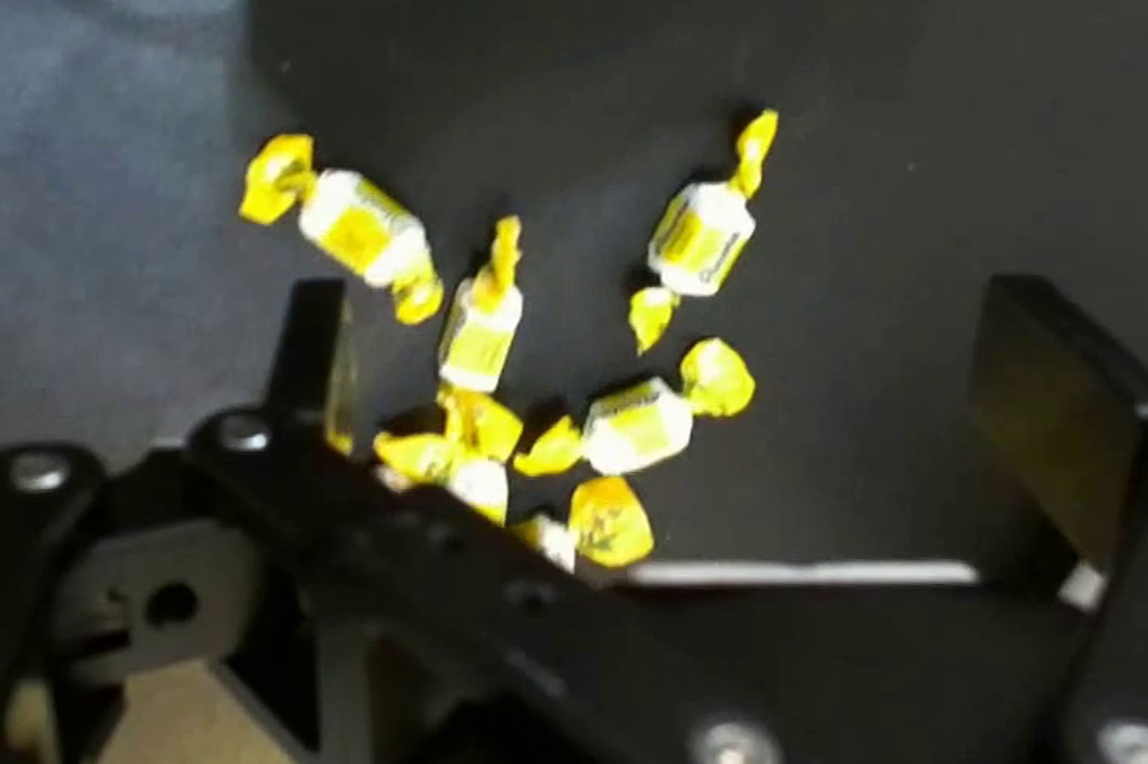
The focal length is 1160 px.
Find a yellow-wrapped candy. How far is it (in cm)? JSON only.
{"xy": [362, 229], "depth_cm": 25.1}
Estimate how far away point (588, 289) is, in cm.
27.2
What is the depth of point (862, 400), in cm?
29.1
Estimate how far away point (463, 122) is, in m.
0.254
